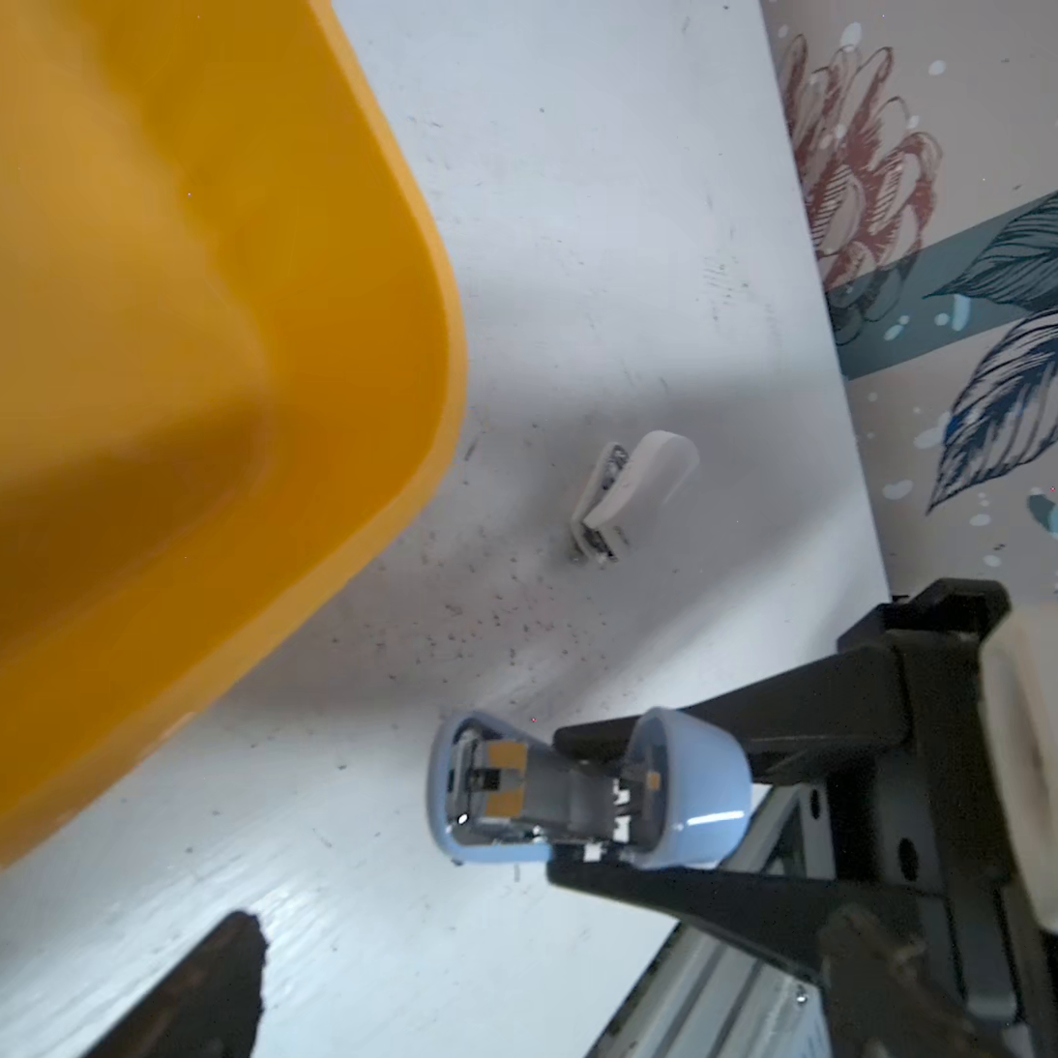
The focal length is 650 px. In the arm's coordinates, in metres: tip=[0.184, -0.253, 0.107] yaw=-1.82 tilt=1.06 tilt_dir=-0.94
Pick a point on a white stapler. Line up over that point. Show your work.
White stapler: pixel (637, 491)
Spot straight below the gripper: (229, 874)
Error right in the picture ≈ 0.129 m
Error up in the picture ≈ 0.120 m
Picture right, in the arm's axes = (cos(yaw), sin(yaw)) = (cos(-1.82), sin(-1.82)) = (-0.247, -0.969)
Picture up, in the arm's axes = (-sin(yaw), cos(yaw)) = (0.969, -0.247)
Move = error right · picture right + error up · picture up = 0.129 · (-0.247, -0.969) + 0.120 · (0.969, -0.247) = (0.084, -0.155) m
Target = tip + move = (0.184, -0.253) + (0.084, -0.155) = (0.268, -0.408) m
Length of the move = √(0.084² + (-0.155)²) = 0.176 m
Lined up already (within 0.02 m)? 0.176 ≥ 0.02, so no
